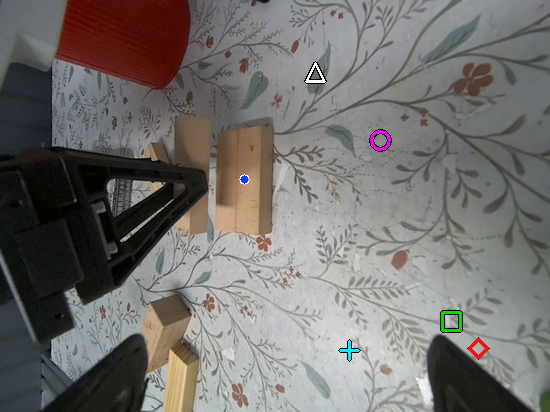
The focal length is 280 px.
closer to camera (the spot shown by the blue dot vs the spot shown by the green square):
The spot shown by the green square.
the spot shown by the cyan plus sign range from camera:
7.1 inches.
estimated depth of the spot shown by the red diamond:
5.3 inches.
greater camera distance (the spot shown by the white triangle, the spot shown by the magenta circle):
The spot shown by the white triangle.
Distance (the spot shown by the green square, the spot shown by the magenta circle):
3.8 inches.
